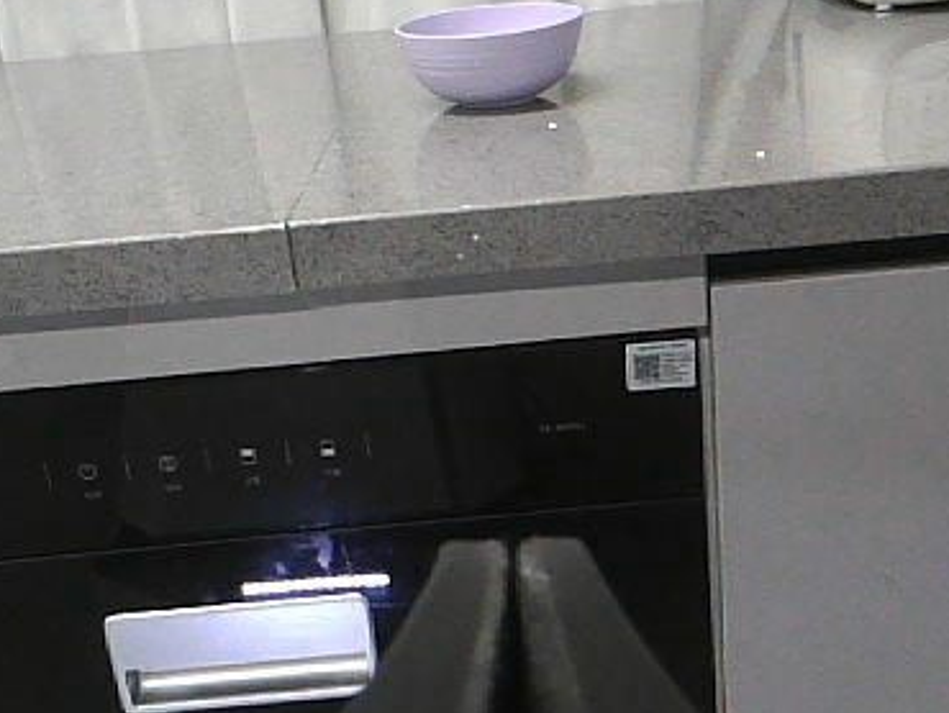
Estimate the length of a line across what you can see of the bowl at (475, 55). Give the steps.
True span ≈ 11.4 cm
Edge pixels: (406, 55), (573, 55)
Span in the image = 573 - 406 = 167 px
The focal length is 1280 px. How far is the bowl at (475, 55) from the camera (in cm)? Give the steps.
Depth = focal length * true span / span in the image = 1280 * 11.4 / 167 = 87.4 cm
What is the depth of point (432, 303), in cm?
71.5
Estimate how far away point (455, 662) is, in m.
0.09
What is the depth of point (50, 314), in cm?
70.9
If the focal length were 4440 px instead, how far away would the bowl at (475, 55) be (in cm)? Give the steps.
Depth = focal length * true span / span in the image = 4440 * 11.4 / 167 = 303.1 cm
